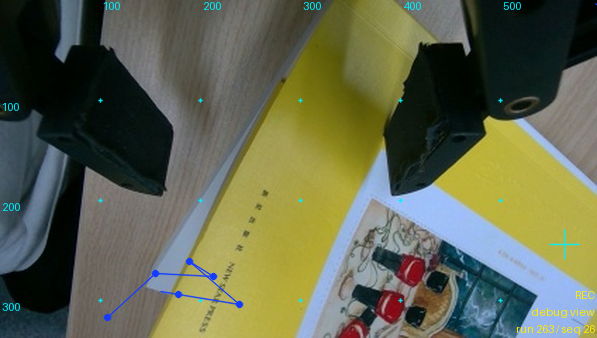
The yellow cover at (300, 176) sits 0.089 m from the camera.
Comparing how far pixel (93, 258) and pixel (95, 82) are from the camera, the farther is pixel (93, 258).
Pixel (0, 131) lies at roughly 0.134 m from the camera.
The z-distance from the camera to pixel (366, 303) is 0.104 m.
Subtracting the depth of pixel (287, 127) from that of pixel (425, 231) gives 0.024 m.
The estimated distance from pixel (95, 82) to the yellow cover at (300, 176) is 0.055 m.
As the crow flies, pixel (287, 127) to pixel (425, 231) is 0.064 m.
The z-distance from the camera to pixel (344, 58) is 0.090 m.
